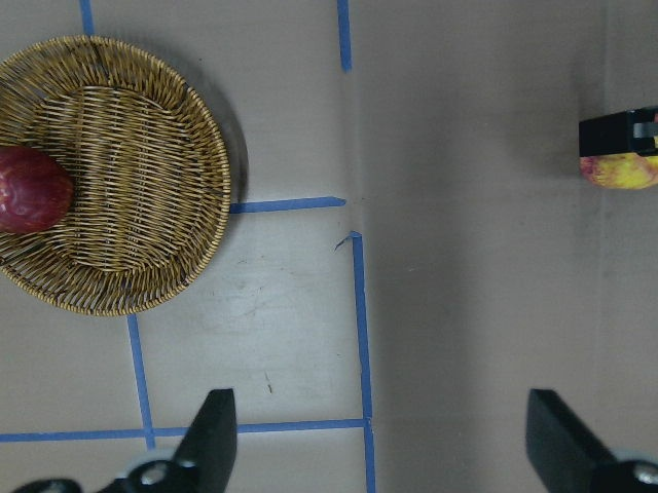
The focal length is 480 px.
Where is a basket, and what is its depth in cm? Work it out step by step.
Pixel: (93, 102)
Edge pixels: (115, 40), (115, 314)
Span in pixels = 314 - 40 = 274 px
Real span ~ 25.4 cm
Distance from the camera = focal length * real span / span in pixels = 480 * 25.4 / 274 = 44.5 cm
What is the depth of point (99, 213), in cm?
47.6
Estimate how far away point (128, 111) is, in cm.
45.5
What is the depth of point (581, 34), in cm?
43.2
